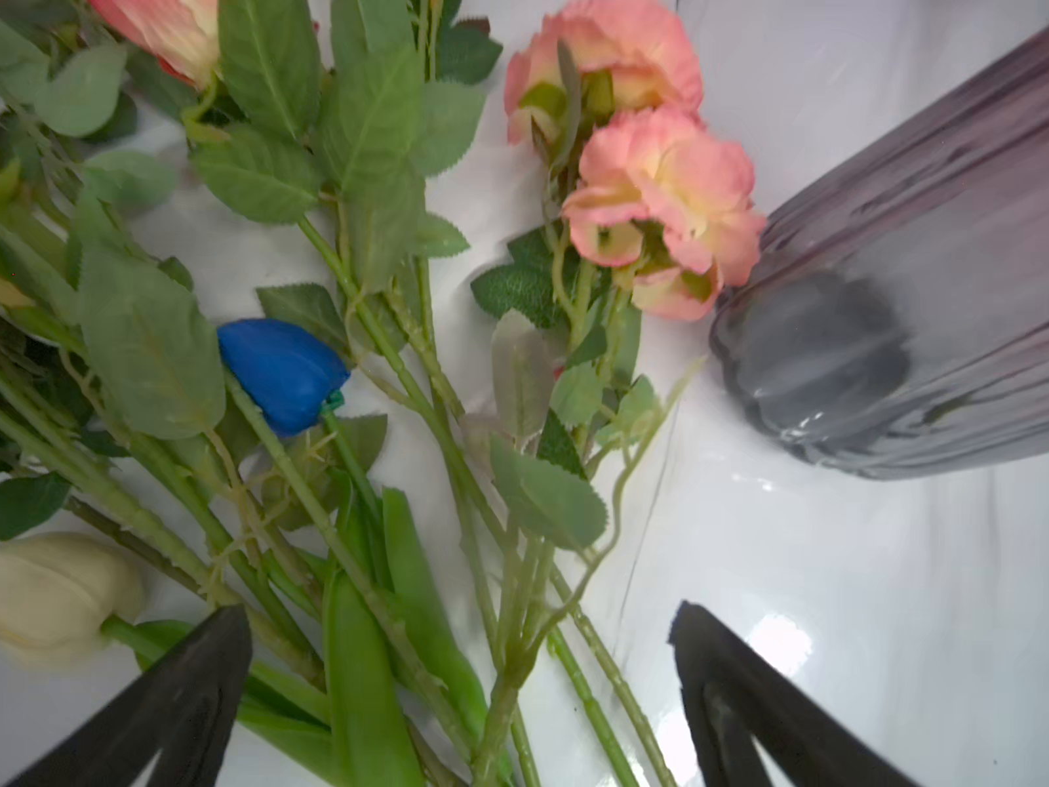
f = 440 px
**Question:** need width of the blue tulip at column 287, row 367
**Answer:** 28 mm.

**Question:** How far into the scene is the pink rose at column 623, row 37, counting from the camera?
**Answer:** 141 mm.

**Question:** From the camera, how far is the pink bloom at column 174, row 28?
**Answer:** 141 mm.

**Question:** Tell me how far into the scene the blue tulip at column 287, row 367 sits, measured from the camera.
**Answer:** 146 mm.

